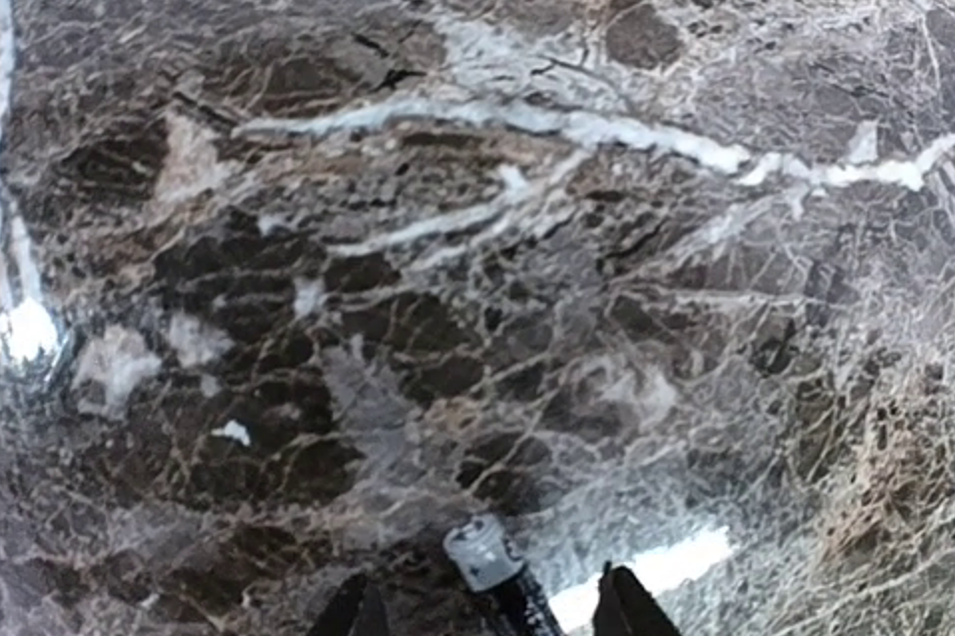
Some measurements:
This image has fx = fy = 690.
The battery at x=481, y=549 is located 13 mm from the end effector's fingertips.
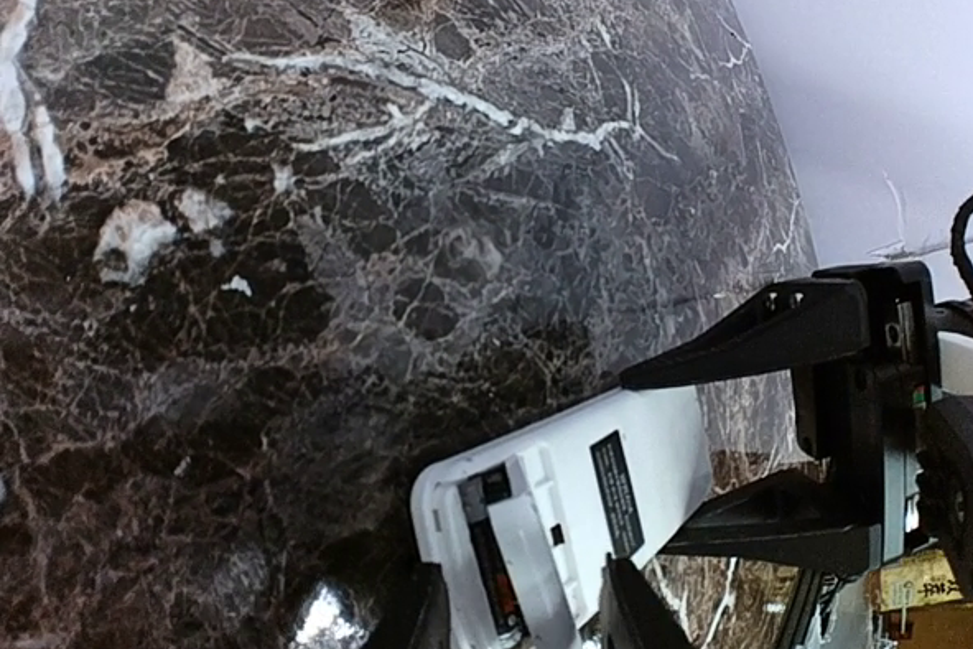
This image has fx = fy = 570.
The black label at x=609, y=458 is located 62 mm from the end effector's fingertips.
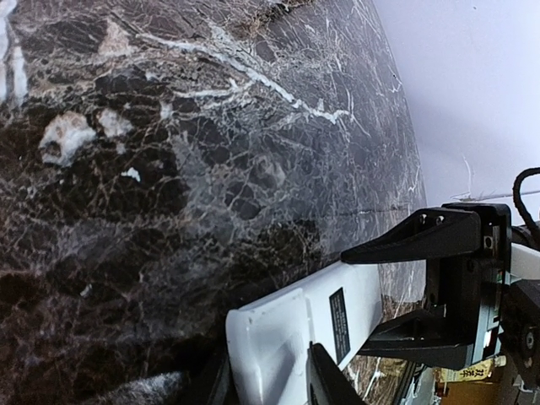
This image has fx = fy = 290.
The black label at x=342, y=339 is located 52 mm from the end effector's fingertips.
